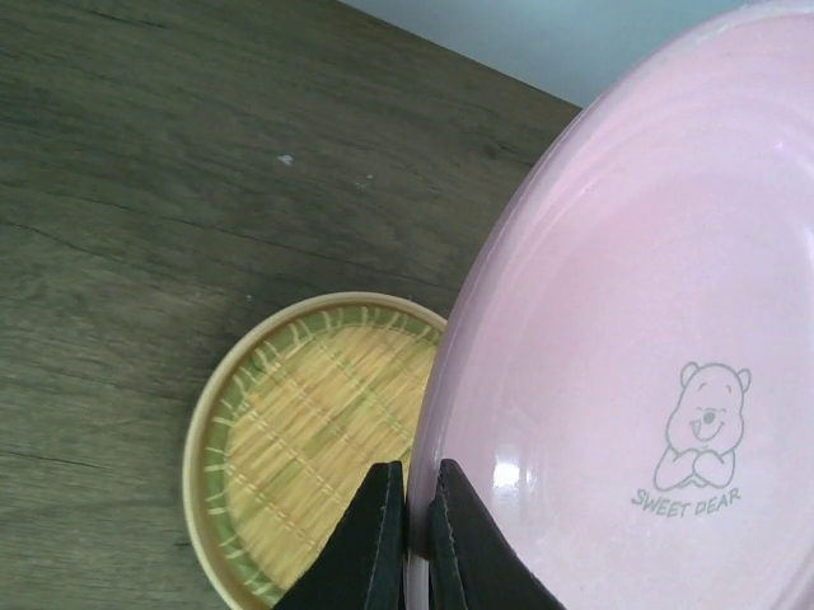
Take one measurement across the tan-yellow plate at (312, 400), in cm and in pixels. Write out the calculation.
Real size ≈ 17.8 cm
Edges: (192, 540), (418, 305)
Apparent size = √((418 - 192)² + (540 - 305)²) = 326 px
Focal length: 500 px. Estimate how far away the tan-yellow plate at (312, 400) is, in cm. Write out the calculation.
Distance = focal length · real size / apparent size = 500 · 17.8 / 326 = 27.3 cm
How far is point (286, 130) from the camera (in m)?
0.36
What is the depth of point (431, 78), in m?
0.43
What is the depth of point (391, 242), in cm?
37.2
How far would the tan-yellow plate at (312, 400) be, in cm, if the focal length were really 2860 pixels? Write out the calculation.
Distance = focal length · real size / apparent size = 2860 · 17.8 / 326 = 156.2 cm
